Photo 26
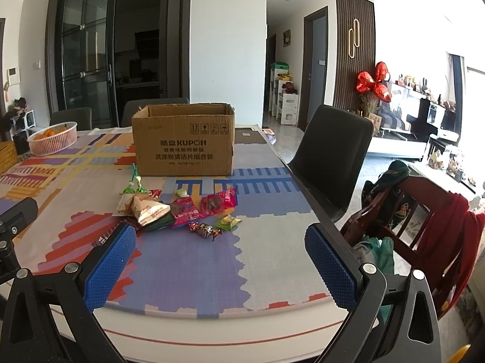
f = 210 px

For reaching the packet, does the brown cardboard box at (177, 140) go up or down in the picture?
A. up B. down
B.

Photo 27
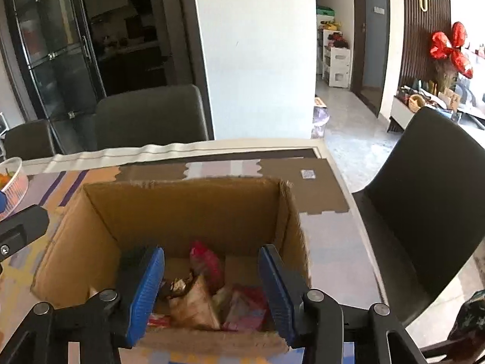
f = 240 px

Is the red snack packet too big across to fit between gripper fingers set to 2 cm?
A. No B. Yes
B.

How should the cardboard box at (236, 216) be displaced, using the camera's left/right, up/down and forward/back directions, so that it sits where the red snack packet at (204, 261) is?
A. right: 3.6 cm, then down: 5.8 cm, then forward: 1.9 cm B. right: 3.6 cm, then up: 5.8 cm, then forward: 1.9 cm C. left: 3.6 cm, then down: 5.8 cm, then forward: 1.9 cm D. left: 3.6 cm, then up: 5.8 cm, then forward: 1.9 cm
C.

